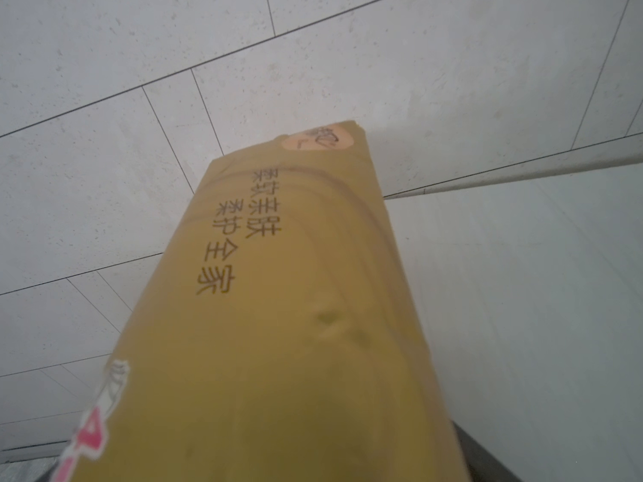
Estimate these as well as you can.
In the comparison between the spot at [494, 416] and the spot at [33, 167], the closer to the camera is the spot at [494, 416].
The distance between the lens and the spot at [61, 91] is 182 mm.
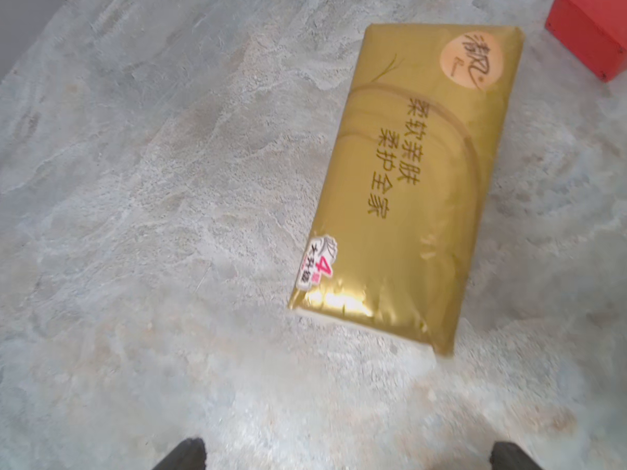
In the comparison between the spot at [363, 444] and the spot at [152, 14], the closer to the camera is the spot at [363, 444].
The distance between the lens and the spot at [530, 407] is 185 mm.
